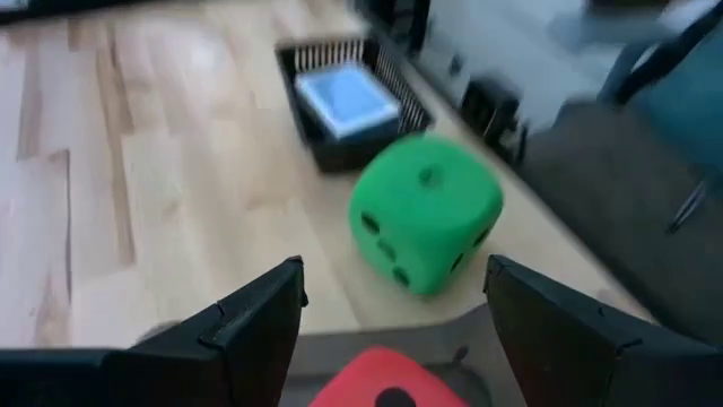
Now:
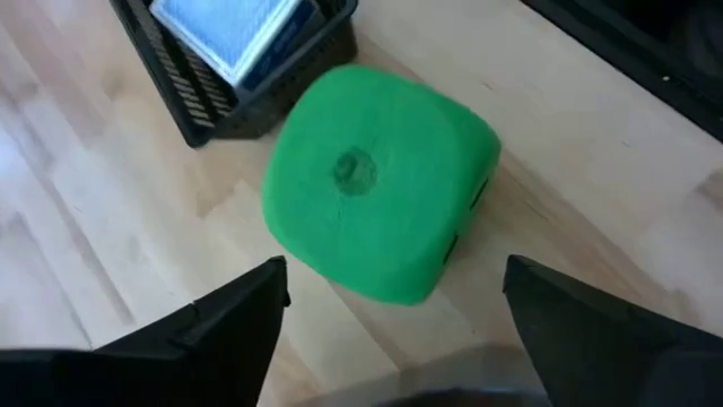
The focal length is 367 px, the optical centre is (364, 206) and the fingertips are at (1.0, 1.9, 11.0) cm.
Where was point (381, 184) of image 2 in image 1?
[444, 188]
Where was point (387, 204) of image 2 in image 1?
[445, 198]
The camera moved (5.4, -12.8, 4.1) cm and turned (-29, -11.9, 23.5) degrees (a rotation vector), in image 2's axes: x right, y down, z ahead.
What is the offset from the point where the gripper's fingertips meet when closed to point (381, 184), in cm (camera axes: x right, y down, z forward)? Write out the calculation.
Match in image 1: (444, 188)
Lens distortion: small
Corrected for the turn = (444, 188) rotated by (29, 11.9, -23.5) degrees = (491, -89)
Shift in y = -89 − 184 = -273 px
Pixels from centre = -89 − 206 = -295 px
Depth = (focal length × move down − pixels from centre × move ahead) / shift = (367 × (-12.8) − (-295) × 4.1) / (-273) = (-4697.6 − (-1209.5)) / (-273) = -3488.1 / (-273) = 12.8 cm
Right of the camera = (x − centre x) × depth / focal length = (381 − 364) × 12.8 / 367 = 0.6 cm
Down from the camera = (y − centre y) × depth / focal length = (184 − 206) × 12.8 / 367 = -0.8 cm
Offset = (right, down, depth) − fingertips = (0.6, -0.8, 12.8) − (1.0, 1.9, 11.0) = (-0.4, -2.7, 1.8) cm
Between the fingers? no
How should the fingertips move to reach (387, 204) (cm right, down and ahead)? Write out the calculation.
Match in image 1: (445, 198)
Lens distortion: small
Corrected for the turn = (445, 198) rotated by (29, 11.9, -23.5) degrees = (496, -75)
Shift in y = -75 − 204 = -279 px
Pixels from centre = -75 − 206 = -281 px
Depth = (focal length × move down − pixels from centre × move ahead) / shift = (367 × (-12.8) − (-281) × 4.1) / (-279) = (-4697.6 − (-1152.1)) / (-279) = -3545.5 / (-279) = 12.7 cm
Right of the camera = (x − centre x) × depth / focal length = (387 − 364) × 12.7 / 367 = 0.8 cm
Down from the camera = (y − centre y) × depth / focal length = (204 − 206) × 12.7 / 367 = -0.1 cm
Offset = (right, down, depth) − fingertips = (0.8, -0.1, 12.7) − (1.0, 1.9, 11.0) = (-0.2, -2.0, 1.7) cm
Between the fingers? no
